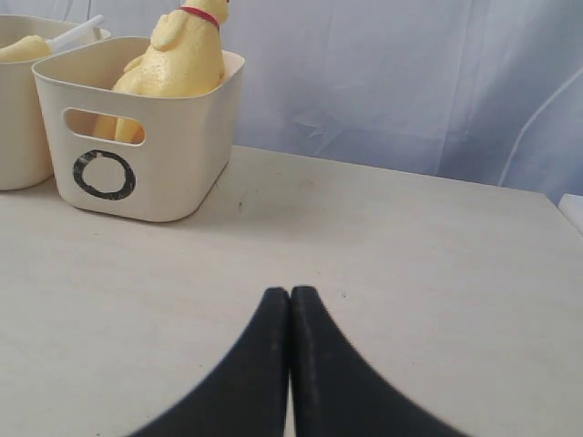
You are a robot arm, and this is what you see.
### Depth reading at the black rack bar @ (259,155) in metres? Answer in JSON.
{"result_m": null}

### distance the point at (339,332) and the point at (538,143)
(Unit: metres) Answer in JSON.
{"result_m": 0.779}

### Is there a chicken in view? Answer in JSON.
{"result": true}

